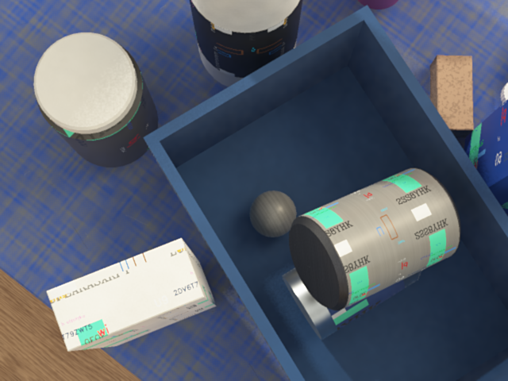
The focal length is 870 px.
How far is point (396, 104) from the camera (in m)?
0.716
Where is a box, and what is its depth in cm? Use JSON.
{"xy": [131, 298], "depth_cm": 55.9}
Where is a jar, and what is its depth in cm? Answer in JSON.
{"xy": [95, 98], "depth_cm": 64.3}
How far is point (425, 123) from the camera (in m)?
0.674
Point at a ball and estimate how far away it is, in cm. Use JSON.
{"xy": [272, 213], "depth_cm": 72.6}
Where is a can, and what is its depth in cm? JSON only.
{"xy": [374, 237], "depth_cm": 61.3}
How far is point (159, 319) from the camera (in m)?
0.608
